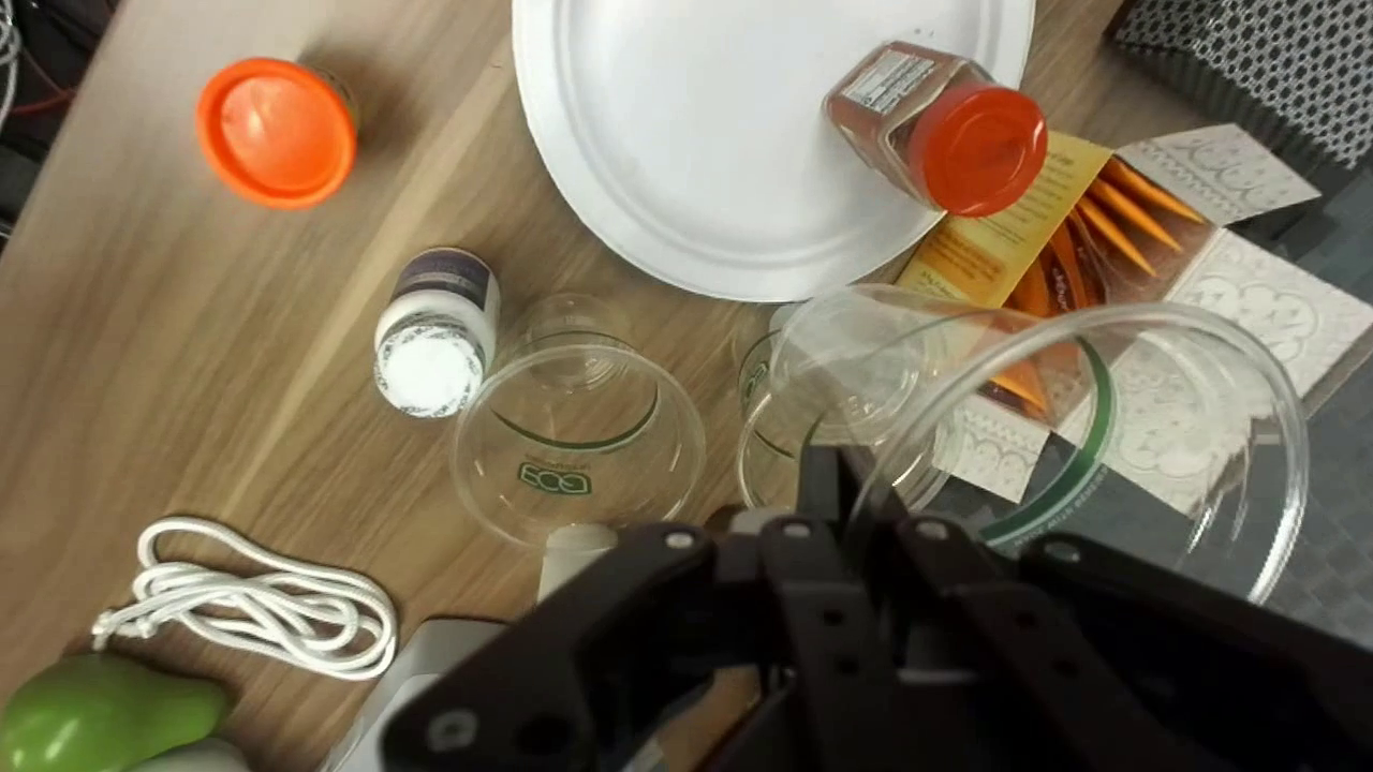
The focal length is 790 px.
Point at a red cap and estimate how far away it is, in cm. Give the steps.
Location: (979, 137)
Endpoints: (933, 104), (1025, 191)
Size in the image = sqrt((1025 - 933)^2 + (191 - 104)^2) = 127 px
Physical size: about 4.5 cm
Distance = focal length * physical size / size in the image = 790 * 4.5 / 127 = 28.0 cm
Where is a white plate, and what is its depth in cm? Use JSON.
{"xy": [708, 173], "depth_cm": 36.1}
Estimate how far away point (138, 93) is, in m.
0.312
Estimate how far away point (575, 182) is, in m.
0.333
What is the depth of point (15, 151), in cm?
126.1
